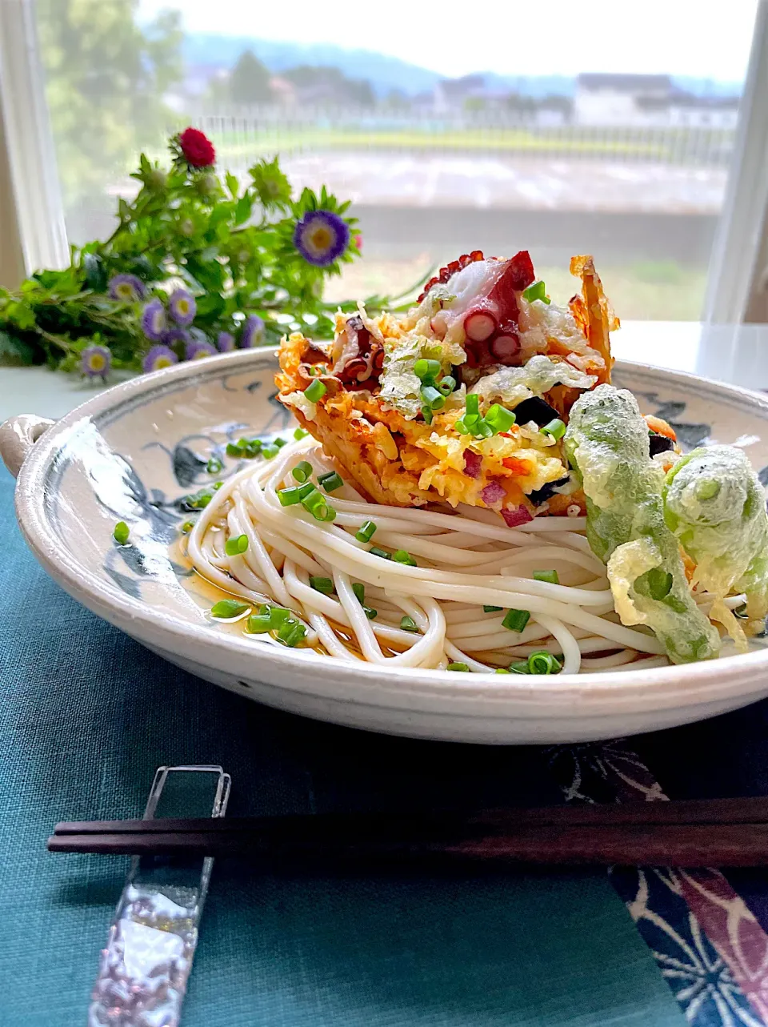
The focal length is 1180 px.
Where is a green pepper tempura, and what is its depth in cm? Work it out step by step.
Pixel: (634, 523)
Edge pixels: (587, 394), (684, 663)
Size in pixels = √((684 - 587)² + (663 - 394)²) = 286 px
True size ≈ 7.3 cm
Distance = focal length × true size / size in pixels = 1180 × 7.3 / 286 = 30.1 cm
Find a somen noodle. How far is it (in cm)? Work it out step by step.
Pixel: (418, 591)
Edge pixels: (192, 529), (738, 603)
Size in pixels = √((738 - 192)² + (603 - 529)²) = 551 px
True size ≈ 16.2 cm
Distance = focal length × true size / size in pixels = 1180 × 16.2 / 551 = 34.7 cm
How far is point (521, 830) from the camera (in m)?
0.265
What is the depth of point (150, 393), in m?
0.412
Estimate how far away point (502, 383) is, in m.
0.341
